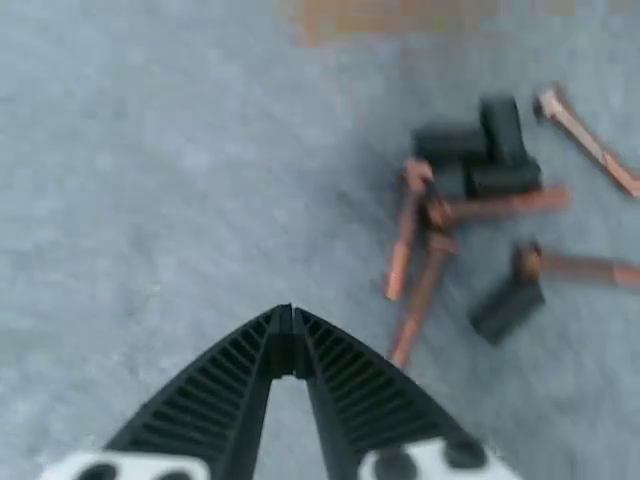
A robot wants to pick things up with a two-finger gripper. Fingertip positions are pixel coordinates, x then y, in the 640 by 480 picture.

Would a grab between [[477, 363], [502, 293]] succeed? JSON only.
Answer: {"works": false, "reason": "finger_hits_object"}

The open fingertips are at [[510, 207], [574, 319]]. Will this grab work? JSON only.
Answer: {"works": false, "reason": "blocked"}

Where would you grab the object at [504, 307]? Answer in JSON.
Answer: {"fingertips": [[487, 276], [550, 320]]}

